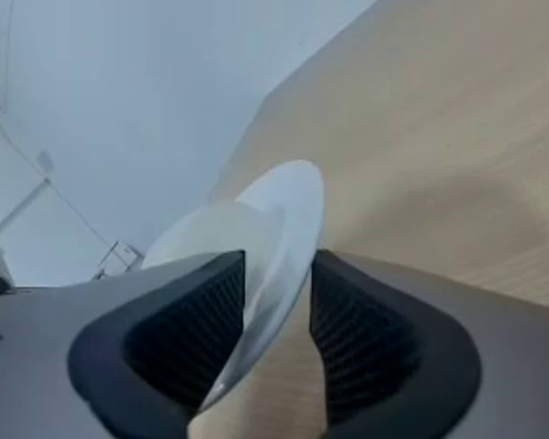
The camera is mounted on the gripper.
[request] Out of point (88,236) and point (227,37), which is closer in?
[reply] Point (227,37) is closer.
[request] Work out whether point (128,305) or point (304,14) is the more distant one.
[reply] Point (304,14) is the more distant one.
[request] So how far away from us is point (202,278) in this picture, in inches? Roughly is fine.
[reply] Maybe 4 in.
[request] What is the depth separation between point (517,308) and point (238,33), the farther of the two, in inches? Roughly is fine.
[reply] Approximately 27 in.
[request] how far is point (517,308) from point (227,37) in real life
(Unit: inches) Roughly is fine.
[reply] Around 38 in.
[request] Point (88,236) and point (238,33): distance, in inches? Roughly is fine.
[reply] It comes to 89 in.
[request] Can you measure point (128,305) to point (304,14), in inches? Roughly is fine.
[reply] Roughly 33 in.
